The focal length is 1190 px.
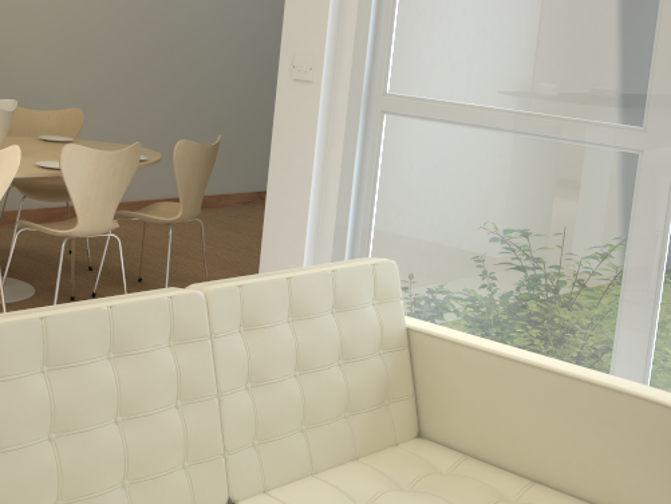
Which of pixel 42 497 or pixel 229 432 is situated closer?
pixel 42 497

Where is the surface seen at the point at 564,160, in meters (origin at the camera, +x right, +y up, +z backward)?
(0.88, 0.36, -4.72)

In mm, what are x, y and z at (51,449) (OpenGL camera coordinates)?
(-572, -398, -2382)

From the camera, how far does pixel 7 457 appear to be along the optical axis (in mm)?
2290

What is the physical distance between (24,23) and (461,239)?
392 centimetres

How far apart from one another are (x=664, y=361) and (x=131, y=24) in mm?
5061

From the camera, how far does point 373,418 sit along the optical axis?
10.6 feet

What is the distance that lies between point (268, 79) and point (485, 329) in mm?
5118

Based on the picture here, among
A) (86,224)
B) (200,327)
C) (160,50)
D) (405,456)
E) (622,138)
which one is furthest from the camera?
(160,50)

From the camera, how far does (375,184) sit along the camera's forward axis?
5.27 meters

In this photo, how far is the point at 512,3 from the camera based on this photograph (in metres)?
4.79

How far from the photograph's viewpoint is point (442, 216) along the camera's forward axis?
5.08 metres

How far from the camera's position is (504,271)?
4930 mm

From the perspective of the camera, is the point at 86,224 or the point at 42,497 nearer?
the point at 42,497

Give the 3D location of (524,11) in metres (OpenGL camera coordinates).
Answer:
(0.75, 0.96, -4.76)

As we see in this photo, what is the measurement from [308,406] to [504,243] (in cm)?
208

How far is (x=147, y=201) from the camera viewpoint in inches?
348

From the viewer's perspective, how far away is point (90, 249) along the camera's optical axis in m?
7.39

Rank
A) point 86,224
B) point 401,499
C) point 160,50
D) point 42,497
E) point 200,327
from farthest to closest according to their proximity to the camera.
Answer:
point 160,50 > point 86,224 > point 401,499 > point 200,327 > point 42,497

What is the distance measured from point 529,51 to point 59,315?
2857 mm

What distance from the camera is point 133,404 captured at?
256 cm

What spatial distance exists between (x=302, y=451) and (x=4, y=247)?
466 centimetres

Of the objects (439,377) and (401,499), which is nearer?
(401,499)
